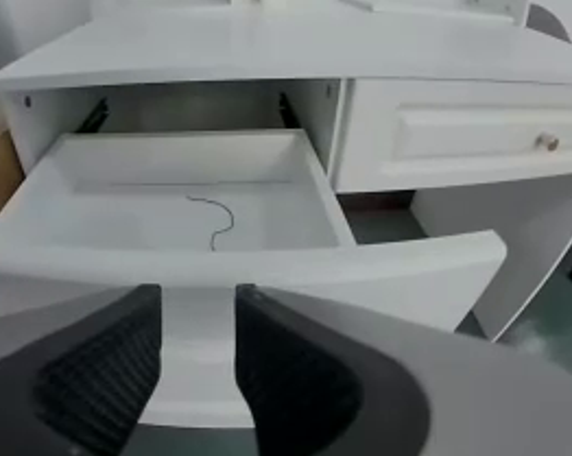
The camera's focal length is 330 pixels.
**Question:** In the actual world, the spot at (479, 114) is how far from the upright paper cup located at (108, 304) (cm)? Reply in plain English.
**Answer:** This photo doesn't show any upright paper cup.

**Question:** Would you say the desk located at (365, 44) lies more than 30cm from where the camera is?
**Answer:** yep

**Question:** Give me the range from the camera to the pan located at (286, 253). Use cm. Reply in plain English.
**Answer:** I don't see the pan anywhere in the frame.

